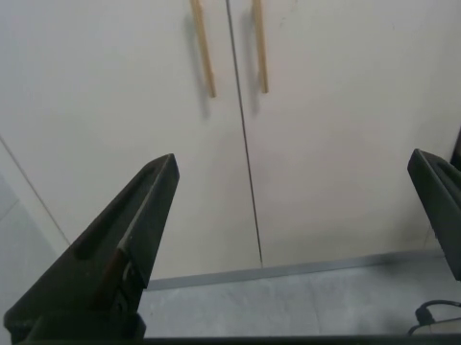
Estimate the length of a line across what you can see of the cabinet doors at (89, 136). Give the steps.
Actual span ≈ 41.4 cm
Endpoints: (5, 147), (240, 118)
Apparent span = √((240 - 5)² + (147 - 118)²) = 237 px
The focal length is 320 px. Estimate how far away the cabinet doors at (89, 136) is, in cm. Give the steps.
Distance = focal length · actual span / apparent span = 320 · 41.4 / 237 = 55.9 cm
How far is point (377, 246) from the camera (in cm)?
78.8
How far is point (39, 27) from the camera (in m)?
0.443
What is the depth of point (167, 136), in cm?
56.1
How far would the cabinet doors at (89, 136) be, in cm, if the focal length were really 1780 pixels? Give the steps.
Distance = focal length · actual span / apparent span = 1780 · 41.4 / 237 = 310.9 cm
